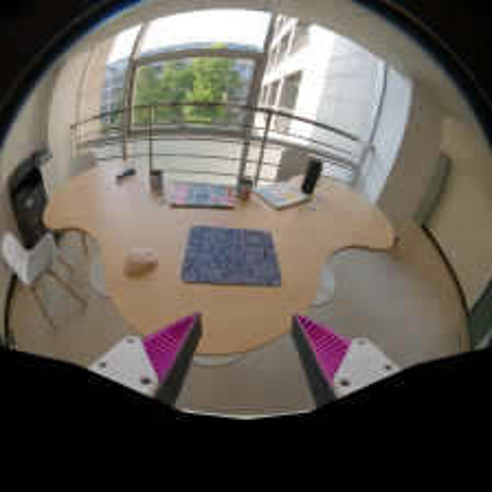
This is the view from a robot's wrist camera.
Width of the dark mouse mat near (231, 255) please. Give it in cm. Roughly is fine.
Approx. 30 cm
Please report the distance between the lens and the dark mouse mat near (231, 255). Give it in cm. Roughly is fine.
Approx. 62 cm
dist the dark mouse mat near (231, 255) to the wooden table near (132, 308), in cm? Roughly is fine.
Approx. 35 cm
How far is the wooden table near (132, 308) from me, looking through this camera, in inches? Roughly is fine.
Approx. 17 in
